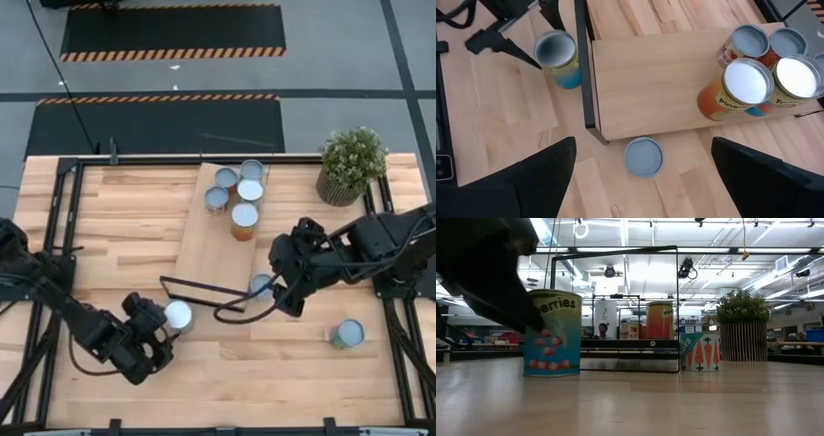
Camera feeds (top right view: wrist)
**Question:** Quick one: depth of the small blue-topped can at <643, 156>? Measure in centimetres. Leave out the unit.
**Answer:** 32

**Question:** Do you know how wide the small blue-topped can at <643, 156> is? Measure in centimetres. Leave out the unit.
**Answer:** 6

